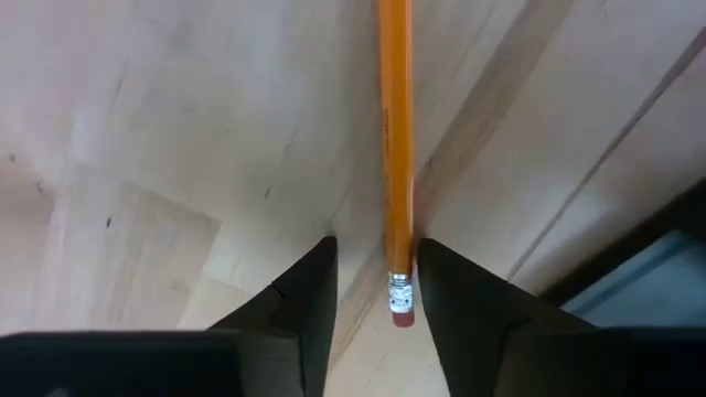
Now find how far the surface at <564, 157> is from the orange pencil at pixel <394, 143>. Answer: Somewhere around 2.0 inches.
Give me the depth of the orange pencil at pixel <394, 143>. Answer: That's 3.7 inches.
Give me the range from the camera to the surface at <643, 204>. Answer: 4.3 inches.
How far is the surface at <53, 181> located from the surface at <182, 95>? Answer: Around 1.9 inches, point to point.
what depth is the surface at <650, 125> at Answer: The camera is 3.9 inches from the surface at <650, 125>.
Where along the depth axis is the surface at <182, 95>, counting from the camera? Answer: 3.7 inches, roughly.
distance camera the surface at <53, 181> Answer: Looks like 4.1 inches.
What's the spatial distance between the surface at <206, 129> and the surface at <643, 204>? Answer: The distance is about 5.2 inches.
